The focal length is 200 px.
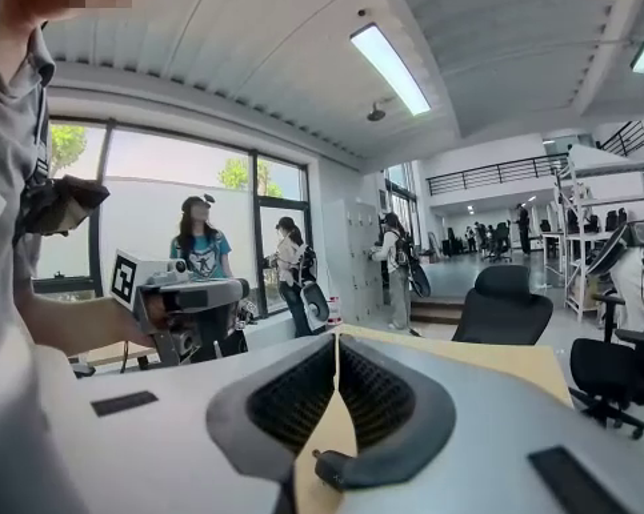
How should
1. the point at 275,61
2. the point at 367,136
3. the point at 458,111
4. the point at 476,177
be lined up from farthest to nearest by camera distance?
1. the point at 476,177
2. the point at 367,136
3. the point at 458,111
4. the point at 275,61

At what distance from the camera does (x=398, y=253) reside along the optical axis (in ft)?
8.02

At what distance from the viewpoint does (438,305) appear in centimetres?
259.4

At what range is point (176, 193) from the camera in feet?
5.89

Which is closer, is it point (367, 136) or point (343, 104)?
point (343, 104)

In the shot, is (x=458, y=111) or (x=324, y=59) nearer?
(x=324, y=59)

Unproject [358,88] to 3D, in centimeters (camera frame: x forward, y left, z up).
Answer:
(167.6, -35.2, 176.5)

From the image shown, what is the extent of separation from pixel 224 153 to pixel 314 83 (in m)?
1.30

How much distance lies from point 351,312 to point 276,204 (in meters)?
1.79

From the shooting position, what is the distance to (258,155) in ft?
7.90

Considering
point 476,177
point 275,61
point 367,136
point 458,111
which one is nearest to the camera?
point 275,61

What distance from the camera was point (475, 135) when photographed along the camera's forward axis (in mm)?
2178

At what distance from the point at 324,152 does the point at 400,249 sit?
178.6 cm

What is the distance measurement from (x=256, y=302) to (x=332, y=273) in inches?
43.02

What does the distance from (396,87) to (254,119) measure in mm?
1555

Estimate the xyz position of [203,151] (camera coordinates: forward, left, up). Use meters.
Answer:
(1.941, 1.366, 1.161)

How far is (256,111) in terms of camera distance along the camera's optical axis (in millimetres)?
1936

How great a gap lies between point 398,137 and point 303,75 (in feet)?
6.09

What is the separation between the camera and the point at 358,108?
6.631 ft

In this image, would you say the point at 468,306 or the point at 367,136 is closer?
the point at 468,306

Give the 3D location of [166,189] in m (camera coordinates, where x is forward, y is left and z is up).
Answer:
(1.714, 1.590, 0.639)

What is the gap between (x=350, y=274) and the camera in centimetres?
266.6

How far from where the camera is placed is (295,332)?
2.52 m
